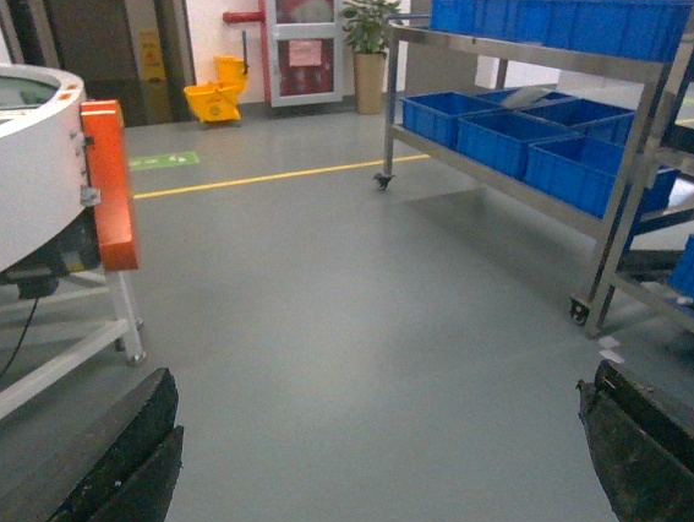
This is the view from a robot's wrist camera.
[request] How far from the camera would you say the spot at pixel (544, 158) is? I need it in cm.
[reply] roughly 187 cm
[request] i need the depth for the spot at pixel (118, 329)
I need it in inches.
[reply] roughly 60 in
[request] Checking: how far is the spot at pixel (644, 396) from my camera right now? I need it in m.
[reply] roughly 0.08 m
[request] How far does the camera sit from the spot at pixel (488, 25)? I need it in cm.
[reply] roughly 217 cm
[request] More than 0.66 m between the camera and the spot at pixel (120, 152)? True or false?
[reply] true
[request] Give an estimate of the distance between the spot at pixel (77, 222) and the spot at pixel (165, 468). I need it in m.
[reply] roughly 1.27 m
